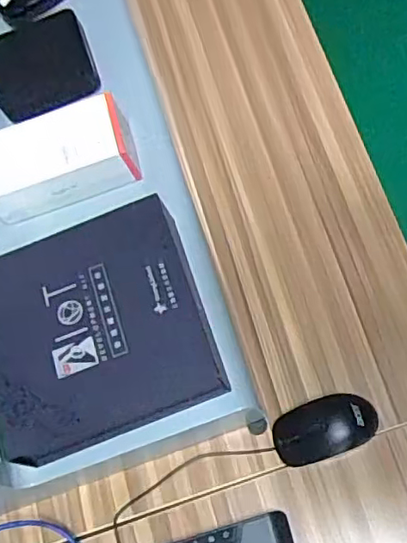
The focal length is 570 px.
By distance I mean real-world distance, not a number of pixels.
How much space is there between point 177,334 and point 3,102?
0.395 meters

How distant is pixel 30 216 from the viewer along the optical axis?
2.244 ft

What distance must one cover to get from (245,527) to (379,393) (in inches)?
7.58

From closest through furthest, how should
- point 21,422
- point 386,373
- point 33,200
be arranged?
point 21,422
point 386,373
point 33,200

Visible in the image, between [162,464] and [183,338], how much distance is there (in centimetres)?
14.9

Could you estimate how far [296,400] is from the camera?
1.920 feet

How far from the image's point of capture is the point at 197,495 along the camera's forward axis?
566 mm

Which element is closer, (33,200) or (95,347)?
(95,347)

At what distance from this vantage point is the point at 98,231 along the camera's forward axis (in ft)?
1.941

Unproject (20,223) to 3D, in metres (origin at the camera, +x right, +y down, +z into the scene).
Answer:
(-0.195, -0.044, 0.690)

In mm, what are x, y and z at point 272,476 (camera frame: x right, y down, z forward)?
(69, 211, 557)

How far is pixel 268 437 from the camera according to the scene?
0.570 meters

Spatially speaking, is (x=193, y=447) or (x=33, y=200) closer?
(x=193, y=447)

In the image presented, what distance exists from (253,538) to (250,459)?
0.081 metres

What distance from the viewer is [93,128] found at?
0.645 metres

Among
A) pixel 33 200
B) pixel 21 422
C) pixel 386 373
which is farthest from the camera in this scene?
pixel 33 200

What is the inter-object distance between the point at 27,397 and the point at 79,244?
6.03 inches

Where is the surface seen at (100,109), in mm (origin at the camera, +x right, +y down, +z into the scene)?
(-101, -160, 660)

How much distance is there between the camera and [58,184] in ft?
2.133

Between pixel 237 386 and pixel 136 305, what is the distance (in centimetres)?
12.0

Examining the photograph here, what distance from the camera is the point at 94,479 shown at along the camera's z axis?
600mm

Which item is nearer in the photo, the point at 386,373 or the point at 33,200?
the point at 386,373

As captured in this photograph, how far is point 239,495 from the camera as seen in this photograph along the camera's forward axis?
55.5cm
